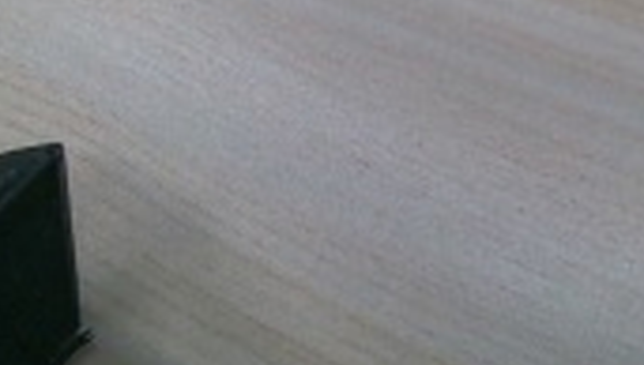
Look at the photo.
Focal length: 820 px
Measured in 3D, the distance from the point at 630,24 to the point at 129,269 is 7.5 cm.
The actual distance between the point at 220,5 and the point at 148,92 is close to 1.6 cm.
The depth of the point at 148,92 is 11.3 cm.
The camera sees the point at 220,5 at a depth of 11.8 cm.
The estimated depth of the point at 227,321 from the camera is 10.1 cm.
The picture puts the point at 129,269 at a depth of 10.4 cm.
